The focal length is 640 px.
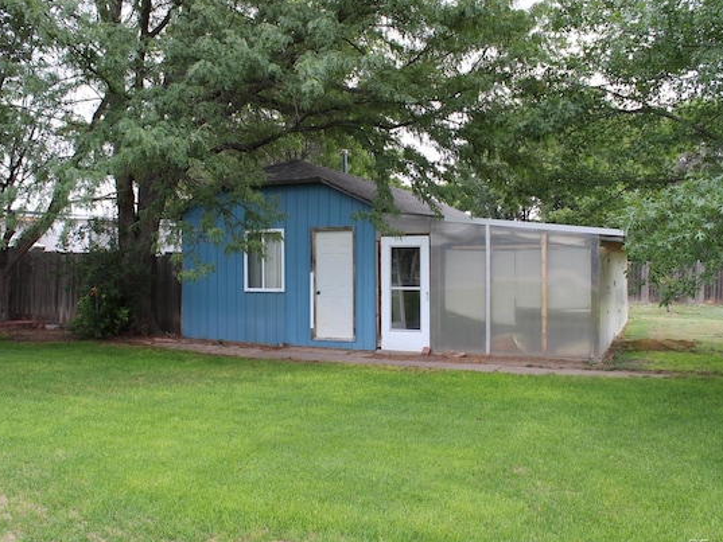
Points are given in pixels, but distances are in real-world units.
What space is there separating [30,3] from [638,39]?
720cm

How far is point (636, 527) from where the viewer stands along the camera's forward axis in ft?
11.9

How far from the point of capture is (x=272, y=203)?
9538 mm

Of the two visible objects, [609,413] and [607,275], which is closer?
[609,413]

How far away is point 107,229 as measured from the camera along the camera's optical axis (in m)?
12.0

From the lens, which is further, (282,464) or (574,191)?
(574,191)

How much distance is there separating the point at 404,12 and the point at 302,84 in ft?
6.45

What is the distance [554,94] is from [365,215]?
3.08m

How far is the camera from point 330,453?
4895mm

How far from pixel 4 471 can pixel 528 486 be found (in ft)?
11.7

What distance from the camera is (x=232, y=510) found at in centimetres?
377

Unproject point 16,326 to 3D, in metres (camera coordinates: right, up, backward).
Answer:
(-7.52, -1.21, -13.87)

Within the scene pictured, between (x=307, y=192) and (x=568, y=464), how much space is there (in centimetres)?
777

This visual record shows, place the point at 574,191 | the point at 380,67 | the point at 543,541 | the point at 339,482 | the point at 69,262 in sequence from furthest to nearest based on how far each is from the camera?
the point at 69,262 > the point at 574,191 > the point at 380,67 > the point at 339,482 > the point at 543,541

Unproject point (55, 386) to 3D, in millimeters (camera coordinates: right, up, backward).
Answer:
(-3600, -1364, -7495)

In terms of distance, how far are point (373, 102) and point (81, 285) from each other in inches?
279

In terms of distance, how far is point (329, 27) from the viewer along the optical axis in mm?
8325

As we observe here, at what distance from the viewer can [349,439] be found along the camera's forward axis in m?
5.32

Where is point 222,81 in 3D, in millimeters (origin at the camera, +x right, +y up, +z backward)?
(-1757, 2404, -8110)

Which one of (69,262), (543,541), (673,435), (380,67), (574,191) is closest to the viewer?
(543,541)

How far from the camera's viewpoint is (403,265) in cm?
1088

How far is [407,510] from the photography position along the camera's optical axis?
12.5 ft

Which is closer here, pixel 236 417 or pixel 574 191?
pixel 236 417
